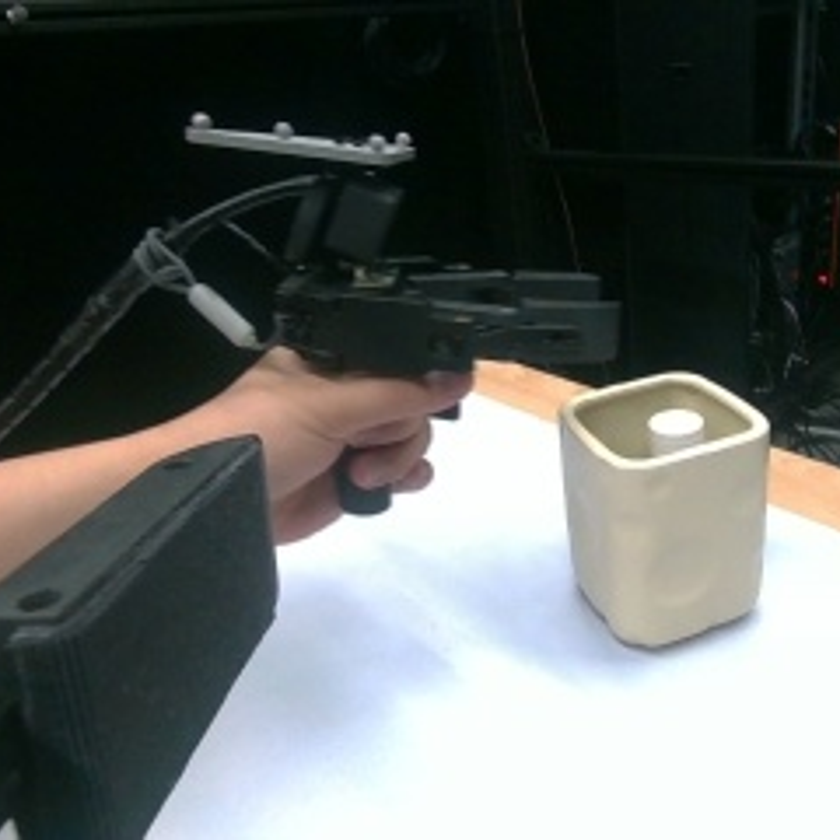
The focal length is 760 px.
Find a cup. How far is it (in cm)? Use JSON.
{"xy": [659, 526], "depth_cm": 33.1}
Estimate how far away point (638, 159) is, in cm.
119.8
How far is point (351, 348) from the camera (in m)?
0.29
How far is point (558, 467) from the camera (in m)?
0.54
